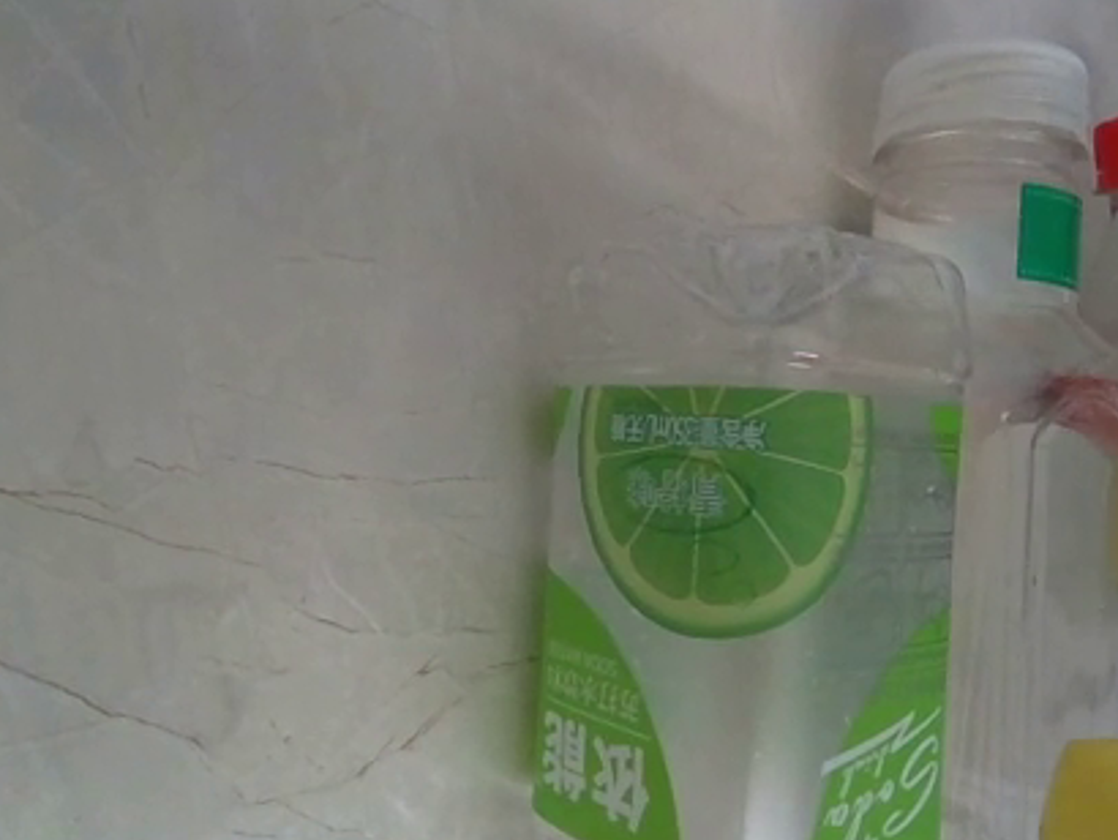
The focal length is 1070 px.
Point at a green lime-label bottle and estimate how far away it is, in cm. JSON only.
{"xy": [748, 664], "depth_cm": 14.7}
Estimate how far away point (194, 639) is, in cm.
15.4
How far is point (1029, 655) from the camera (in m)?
0.181
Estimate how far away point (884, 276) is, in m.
0.166
